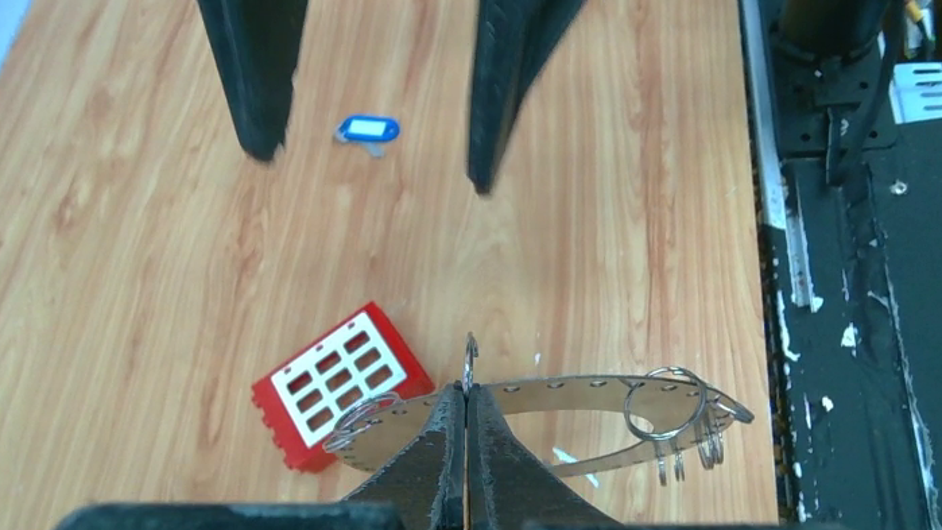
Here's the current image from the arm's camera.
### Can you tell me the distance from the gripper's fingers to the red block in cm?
roughly 22.3 centimetres

